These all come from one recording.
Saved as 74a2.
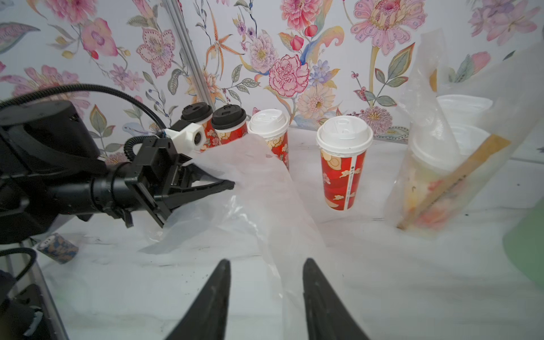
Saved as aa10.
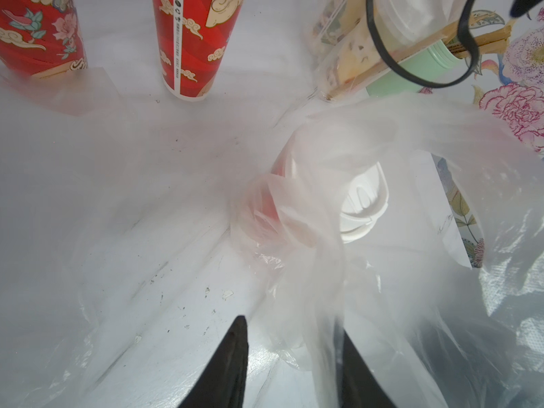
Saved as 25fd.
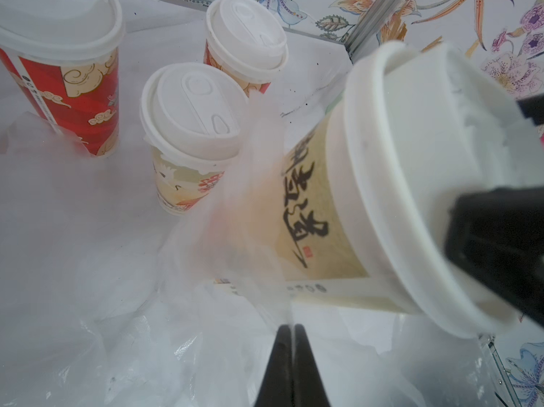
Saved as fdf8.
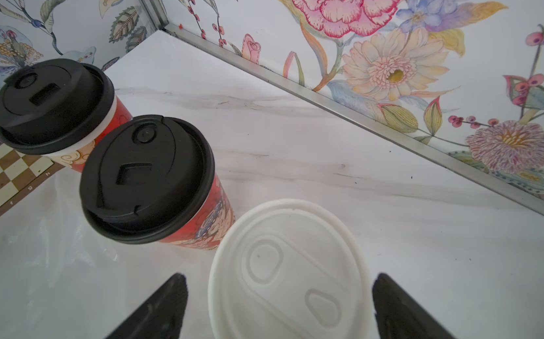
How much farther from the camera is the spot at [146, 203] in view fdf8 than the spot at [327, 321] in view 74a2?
7.4cm
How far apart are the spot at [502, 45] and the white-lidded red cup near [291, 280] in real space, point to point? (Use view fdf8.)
32.4cm
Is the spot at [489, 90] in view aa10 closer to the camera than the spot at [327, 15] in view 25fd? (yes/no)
Yes
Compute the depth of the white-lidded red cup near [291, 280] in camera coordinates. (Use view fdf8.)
11.1cm
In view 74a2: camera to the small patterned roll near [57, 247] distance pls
42.8cm
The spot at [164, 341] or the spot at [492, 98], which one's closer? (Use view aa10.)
The spot at [164, 341]
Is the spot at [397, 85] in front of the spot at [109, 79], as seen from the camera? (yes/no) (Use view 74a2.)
Yes
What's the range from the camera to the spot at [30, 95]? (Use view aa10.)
24.4cm
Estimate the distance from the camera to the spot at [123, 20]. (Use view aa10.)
29.9cm
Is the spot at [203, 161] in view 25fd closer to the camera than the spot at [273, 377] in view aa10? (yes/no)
Yes
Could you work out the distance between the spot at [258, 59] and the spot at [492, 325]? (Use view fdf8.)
51.5cm
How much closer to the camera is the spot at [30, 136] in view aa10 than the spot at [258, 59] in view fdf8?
22.1cm
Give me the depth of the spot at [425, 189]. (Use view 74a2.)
27.4cm
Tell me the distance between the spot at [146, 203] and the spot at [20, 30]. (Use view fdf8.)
50.7cm
